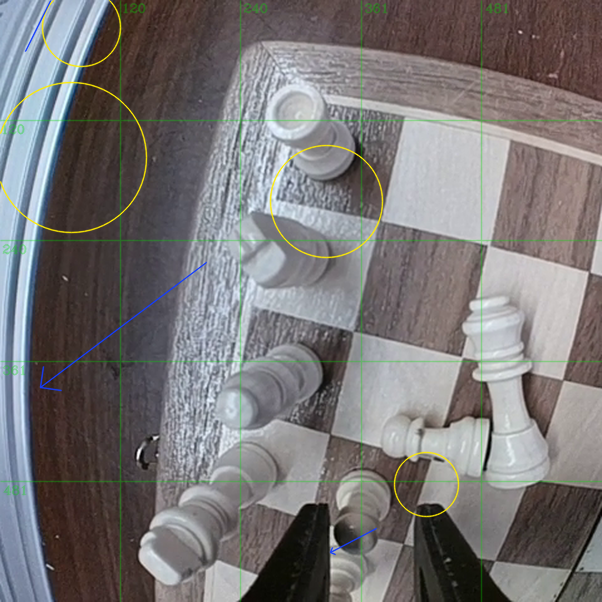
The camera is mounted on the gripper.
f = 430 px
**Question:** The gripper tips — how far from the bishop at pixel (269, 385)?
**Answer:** Close to 43mm.

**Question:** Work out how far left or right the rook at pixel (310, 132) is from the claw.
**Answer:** Just about 13mm to the left.

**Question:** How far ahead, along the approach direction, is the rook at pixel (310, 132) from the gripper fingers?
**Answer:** 27mm or so.

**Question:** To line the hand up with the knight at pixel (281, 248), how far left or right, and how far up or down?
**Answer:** That's 18mm to the left and 63mm up.

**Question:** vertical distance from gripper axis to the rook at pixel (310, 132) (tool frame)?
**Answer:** Roughly 85mm up.

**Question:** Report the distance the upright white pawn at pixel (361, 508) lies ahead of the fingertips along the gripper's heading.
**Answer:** 7mm forward.

